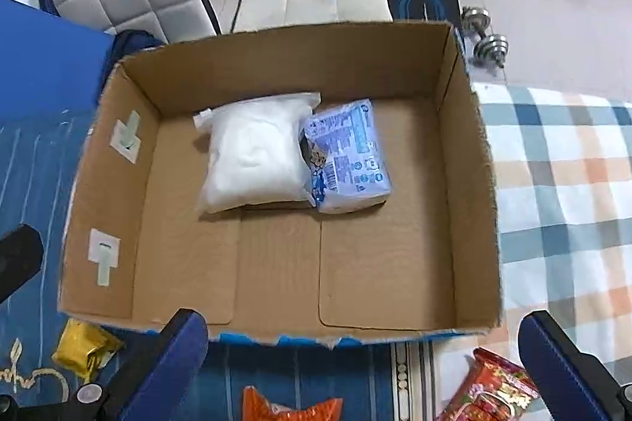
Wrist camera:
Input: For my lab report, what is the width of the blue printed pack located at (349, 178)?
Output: 6.6 cm
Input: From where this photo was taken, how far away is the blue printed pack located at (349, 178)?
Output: 31.9 cm
